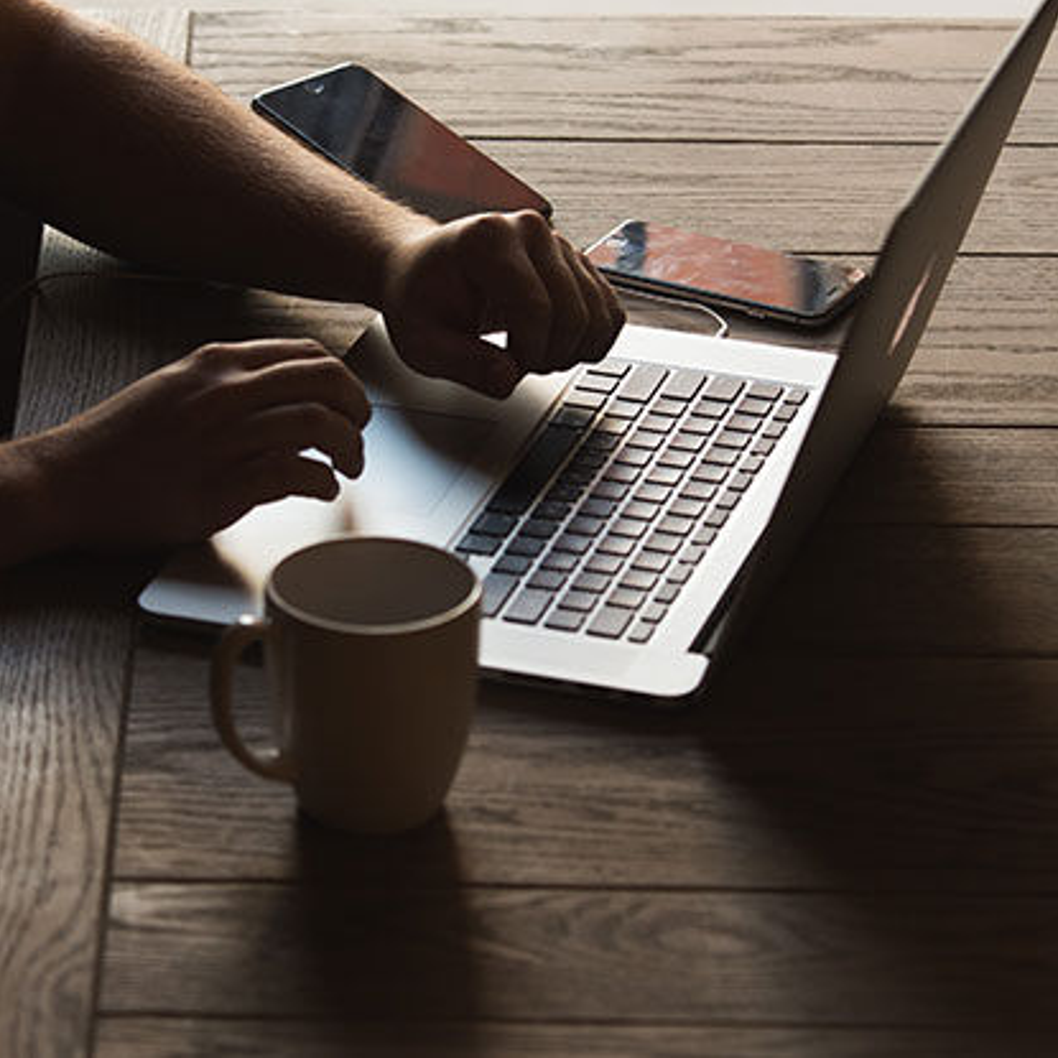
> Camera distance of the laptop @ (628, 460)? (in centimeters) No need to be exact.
151 centimeters
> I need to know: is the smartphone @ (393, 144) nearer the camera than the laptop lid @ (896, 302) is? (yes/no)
No
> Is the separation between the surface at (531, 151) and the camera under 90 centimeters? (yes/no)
No
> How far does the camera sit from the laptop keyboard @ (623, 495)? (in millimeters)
1476 millimeters
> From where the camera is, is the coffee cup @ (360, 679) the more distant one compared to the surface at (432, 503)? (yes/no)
No
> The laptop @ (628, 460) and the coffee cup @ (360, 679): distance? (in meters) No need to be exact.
0.31 meters
